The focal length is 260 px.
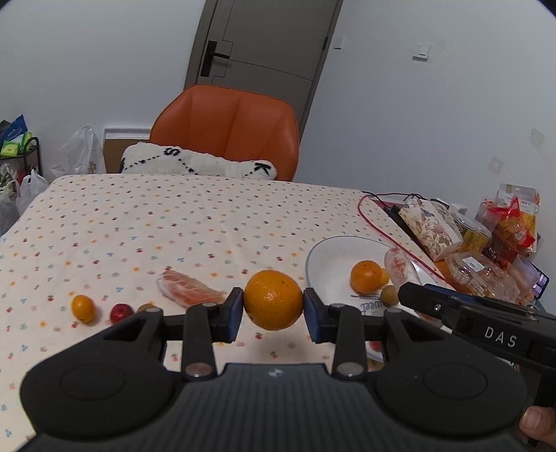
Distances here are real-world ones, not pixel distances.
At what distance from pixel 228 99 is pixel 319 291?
2.390ft

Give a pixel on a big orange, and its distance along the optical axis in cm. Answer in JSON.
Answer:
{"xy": [272, 300], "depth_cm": 14.2}

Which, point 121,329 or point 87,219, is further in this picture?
point 87,219

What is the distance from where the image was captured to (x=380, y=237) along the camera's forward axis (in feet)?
1.53

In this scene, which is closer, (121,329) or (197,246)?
(121,329)

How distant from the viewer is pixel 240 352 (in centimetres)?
21.3

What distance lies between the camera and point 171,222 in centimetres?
34.3

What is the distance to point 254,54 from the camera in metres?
1.35

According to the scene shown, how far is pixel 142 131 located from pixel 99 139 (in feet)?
0.96

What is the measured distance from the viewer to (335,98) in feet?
4.72

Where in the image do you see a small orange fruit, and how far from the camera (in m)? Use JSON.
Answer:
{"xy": [83, 307], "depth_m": 0.176}

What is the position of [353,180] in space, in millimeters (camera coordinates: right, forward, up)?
(426, 1354, 286)

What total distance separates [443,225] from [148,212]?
540 millimetres

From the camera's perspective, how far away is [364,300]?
301 mm

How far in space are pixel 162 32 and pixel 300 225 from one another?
59.22 inches

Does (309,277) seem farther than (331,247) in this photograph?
No

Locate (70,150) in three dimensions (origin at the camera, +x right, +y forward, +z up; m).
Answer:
(-1.143, 1.050, 0.459)

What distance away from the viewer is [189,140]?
2.525ft

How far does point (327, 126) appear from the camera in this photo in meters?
1.53
